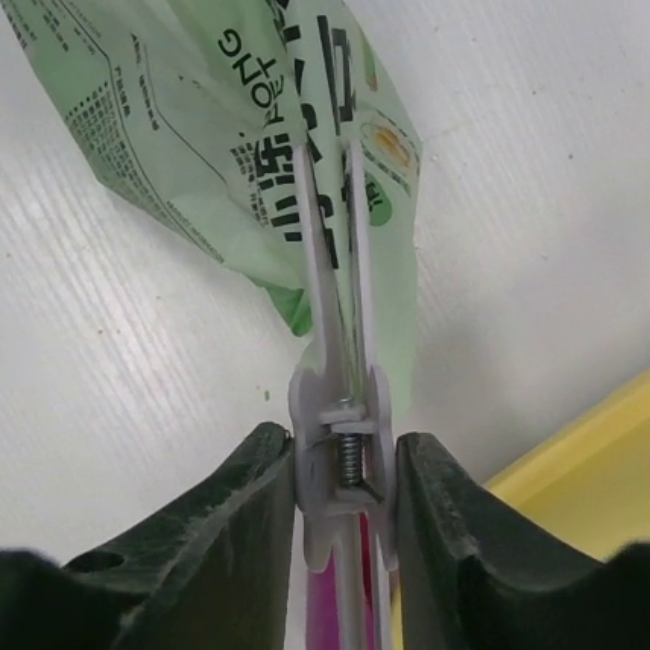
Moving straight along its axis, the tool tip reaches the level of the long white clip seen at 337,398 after 0.6 centimeters.
